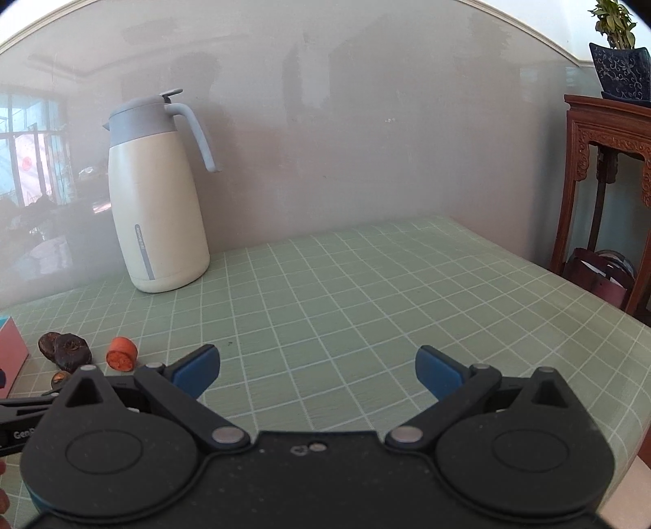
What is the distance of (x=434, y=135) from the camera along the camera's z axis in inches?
21.43

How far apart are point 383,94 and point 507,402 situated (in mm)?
560

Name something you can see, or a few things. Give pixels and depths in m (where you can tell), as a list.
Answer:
- green checked tablecloth (366, 293): 0.344 m
- carved wooden stand (606, 171)

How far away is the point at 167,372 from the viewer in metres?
0.090

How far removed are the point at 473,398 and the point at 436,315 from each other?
23.5cm

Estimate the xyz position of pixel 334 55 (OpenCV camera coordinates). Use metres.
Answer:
(0.028, -0.387, 0.429)

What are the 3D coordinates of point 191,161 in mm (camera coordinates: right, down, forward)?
(-203, -183, 427)

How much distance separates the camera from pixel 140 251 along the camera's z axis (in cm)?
34.5

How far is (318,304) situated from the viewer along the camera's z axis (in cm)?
33.1

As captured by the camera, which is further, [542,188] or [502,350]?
[542,188]

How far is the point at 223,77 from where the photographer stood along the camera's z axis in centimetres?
39.6

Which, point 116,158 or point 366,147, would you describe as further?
point 366,147

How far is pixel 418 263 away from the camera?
398 mm

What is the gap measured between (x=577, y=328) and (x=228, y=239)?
0.524m

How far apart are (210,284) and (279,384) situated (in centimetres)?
21.2

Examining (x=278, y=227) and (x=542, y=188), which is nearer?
(x=278, y=227)

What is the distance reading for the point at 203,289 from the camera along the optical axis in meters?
0.379

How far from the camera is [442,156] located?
568 mm
